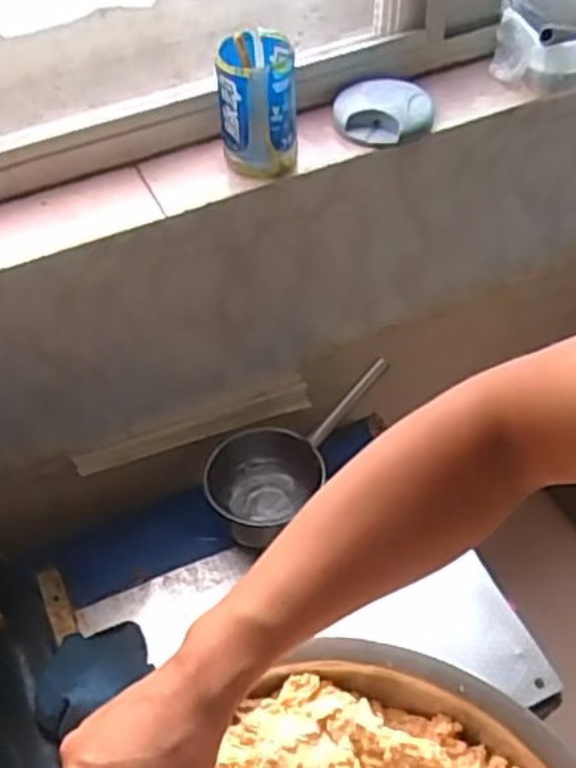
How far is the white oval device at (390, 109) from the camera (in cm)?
95.1
